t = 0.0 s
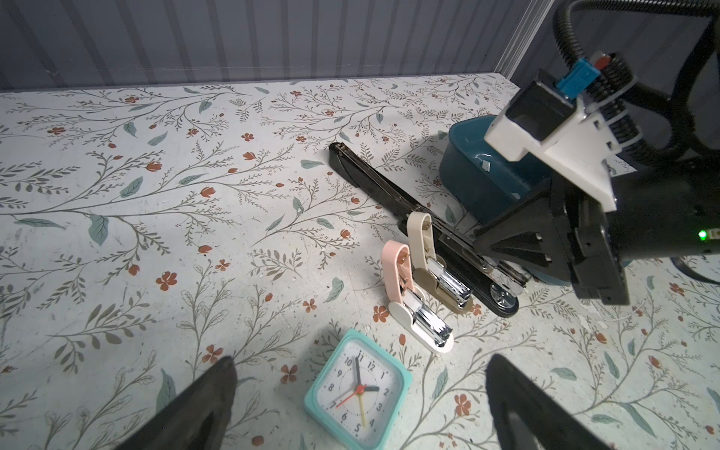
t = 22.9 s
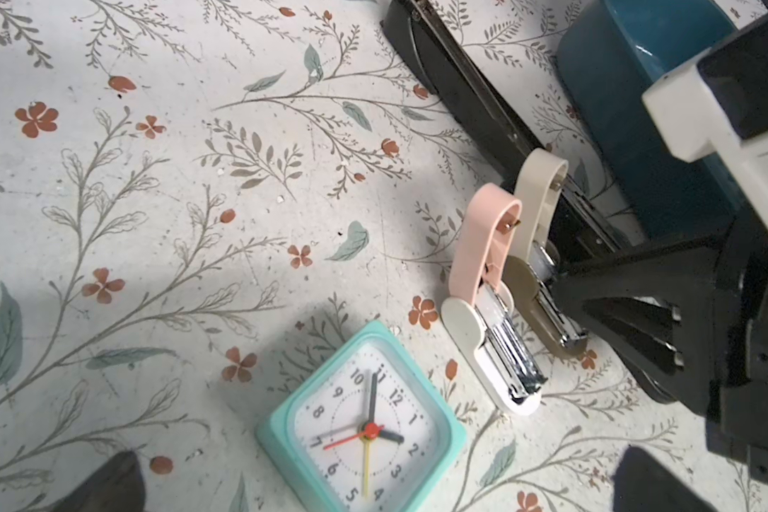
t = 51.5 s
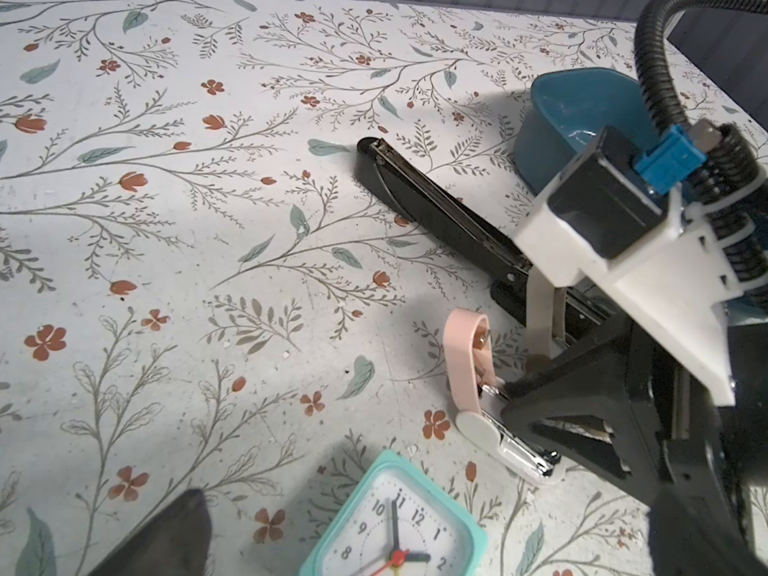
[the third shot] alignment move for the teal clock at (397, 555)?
left 0.5 inches, down 3.9 inches
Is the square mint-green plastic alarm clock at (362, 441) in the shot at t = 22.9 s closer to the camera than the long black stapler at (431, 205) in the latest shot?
yes
